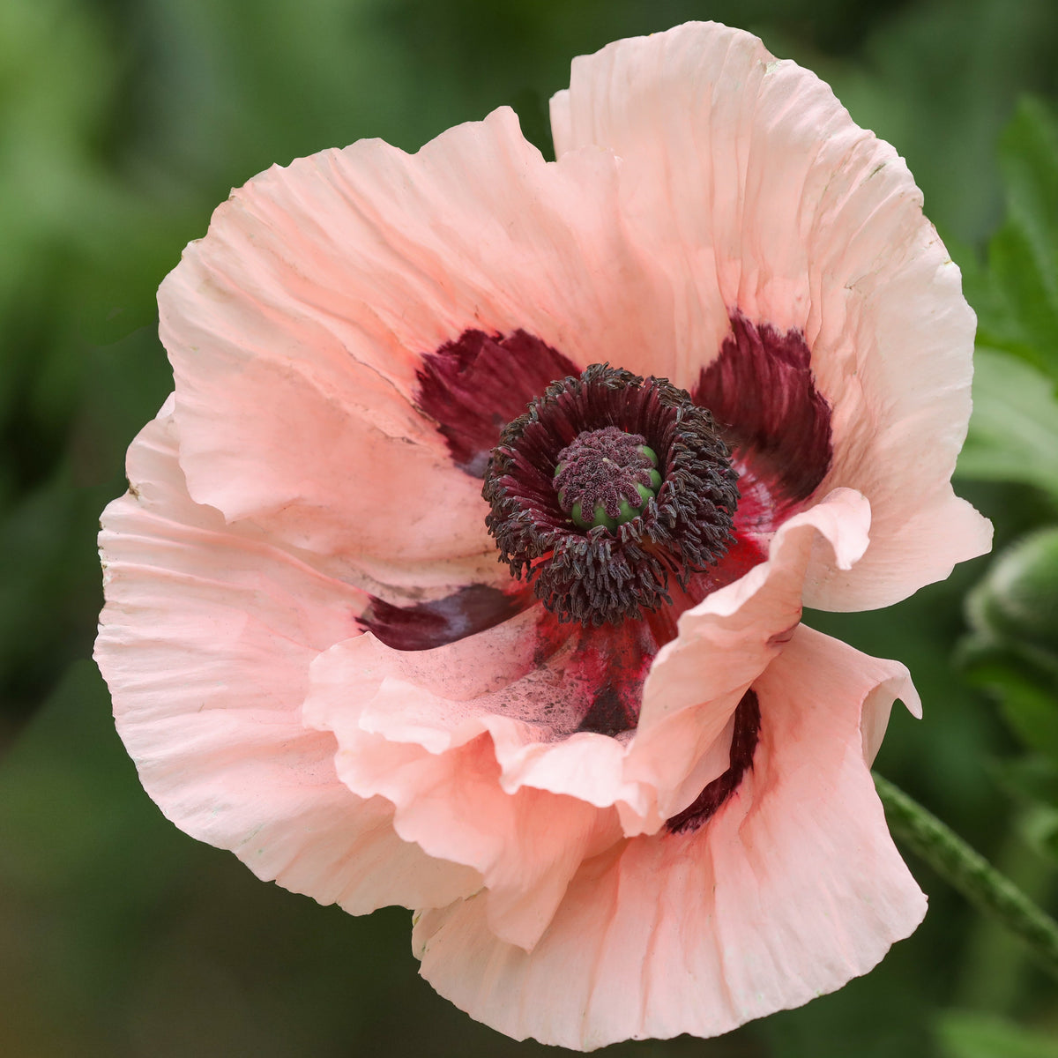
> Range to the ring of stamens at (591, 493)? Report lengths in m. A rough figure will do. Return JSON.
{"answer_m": 0.27}
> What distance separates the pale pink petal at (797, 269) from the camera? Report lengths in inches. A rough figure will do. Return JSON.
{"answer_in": 10}
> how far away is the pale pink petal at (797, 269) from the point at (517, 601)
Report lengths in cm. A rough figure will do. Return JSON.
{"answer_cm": 7}
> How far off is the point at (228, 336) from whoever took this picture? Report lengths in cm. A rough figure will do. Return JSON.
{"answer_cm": 28}
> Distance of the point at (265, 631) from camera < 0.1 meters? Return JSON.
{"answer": false}
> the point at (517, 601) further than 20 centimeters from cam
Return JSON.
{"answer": true}
